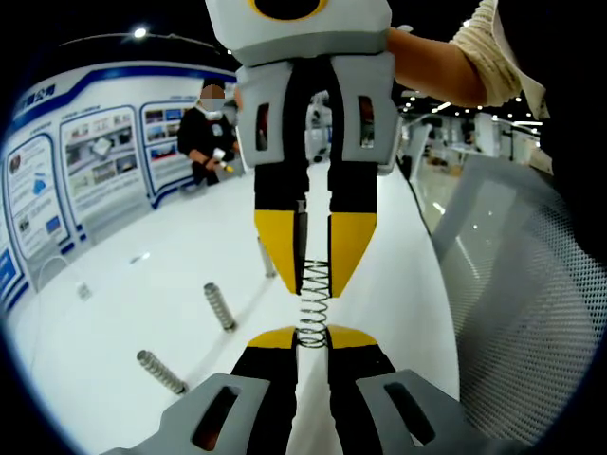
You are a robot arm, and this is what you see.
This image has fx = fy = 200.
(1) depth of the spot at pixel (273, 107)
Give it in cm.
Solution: 8.3
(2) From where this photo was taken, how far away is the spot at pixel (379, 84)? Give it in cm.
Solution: 7.0
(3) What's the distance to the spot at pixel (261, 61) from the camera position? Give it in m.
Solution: 0.074
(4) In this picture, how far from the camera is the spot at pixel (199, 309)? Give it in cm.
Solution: 20.9
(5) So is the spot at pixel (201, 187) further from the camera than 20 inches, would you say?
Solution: Yes
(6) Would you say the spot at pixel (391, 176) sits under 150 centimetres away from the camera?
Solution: Yes
